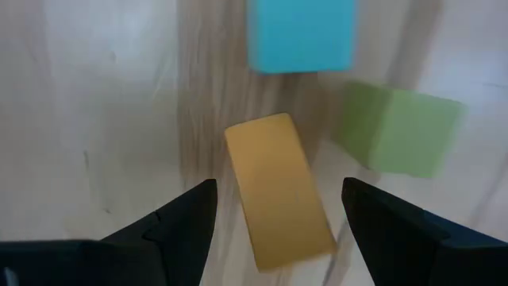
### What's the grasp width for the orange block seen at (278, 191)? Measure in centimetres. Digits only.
2.7

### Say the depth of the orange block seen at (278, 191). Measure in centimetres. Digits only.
9.3

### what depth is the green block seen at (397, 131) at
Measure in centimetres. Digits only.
9.0

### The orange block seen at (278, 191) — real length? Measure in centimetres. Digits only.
5.6

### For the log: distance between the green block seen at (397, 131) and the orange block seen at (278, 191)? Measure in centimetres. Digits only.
4.7

